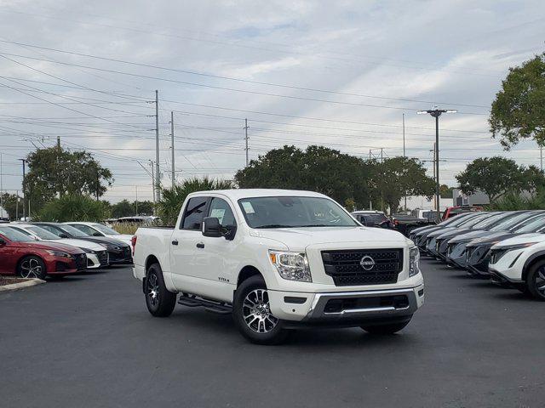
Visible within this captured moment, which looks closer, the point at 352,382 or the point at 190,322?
the point at 352,382

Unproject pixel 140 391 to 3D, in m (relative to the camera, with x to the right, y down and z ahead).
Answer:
(-1.17, 1.65, 6.65)

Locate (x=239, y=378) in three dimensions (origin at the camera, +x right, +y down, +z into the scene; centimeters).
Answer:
(-31, 165, 711)

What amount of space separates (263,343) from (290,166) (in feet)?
217

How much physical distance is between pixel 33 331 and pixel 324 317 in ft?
14.2

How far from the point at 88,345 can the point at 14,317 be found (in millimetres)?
3304

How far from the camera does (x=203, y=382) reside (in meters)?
6.96

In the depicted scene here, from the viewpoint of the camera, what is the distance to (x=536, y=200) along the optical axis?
33906 millimetres

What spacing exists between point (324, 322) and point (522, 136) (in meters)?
33.6

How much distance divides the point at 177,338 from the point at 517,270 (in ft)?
22.3

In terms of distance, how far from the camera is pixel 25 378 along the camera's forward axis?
23.7 ft

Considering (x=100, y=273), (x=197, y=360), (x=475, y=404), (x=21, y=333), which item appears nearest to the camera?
(x=475, y=404)

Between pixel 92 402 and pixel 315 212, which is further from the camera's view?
pixel 315 212

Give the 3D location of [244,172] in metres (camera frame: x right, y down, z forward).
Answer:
(-2.87, -3.32, 78.50)

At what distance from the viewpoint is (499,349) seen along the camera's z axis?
8461 mm

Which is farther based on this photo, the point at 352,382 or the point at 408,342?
the point at 408,342

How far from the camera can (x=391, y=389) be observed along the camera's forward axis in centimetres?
658

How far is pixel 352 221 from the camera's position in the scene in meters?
10.4

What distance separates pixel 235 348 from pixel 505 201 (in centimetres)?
2875

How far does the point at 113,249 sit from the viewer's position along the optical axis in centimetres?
2356

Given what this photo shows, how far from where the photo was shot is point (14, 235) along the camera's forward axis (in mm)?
19672

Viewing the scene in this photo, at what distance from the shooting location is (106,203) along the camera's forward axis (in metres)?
42.9

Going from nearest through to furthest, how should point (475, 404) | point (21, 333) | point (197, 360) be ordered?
point (475, 404), point (197, 360), point (21, 333)
